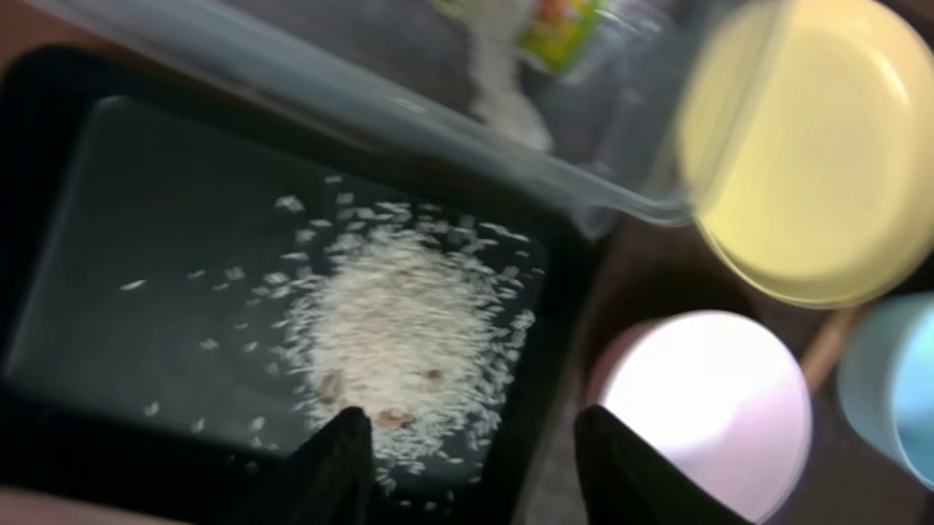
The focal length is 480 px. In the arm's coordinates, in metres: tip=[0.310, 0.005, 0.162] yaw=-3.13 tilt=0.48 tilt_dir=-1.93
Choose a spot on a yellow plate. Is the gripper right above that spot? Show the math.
Yellow plate: pixel (815, 212)
Where the gripper would land: (412, 320)
Gap right in the image ≈ 0.253 m
Gap up in the image ≈ 0.066 m
Image right, in the arm's axes = (cos(yaw), sin(yaw)) = (cos(-3.13), sin(-3.13)) = (-1.000, -0.012)
Image up, in the arm's axes = (-sin(yaw), cos(yaw)) = (0.012, -1.000)
Move = gap right × image right + gap up × image up = 0.253 × (-1.000, -0.012) + 0.066 × (0.012, -1.000) = (-0.252, -0.069) m
Target = tip + move = (0.310, 0.005) + (-0.252, -0.069) = (0.058, -0.064) m
Distance to move = √((-0.252)² + (-0.069)²) = 0.261 m
Lined up (within 0.02 m)? 0.261 ≥ 0.02, so no
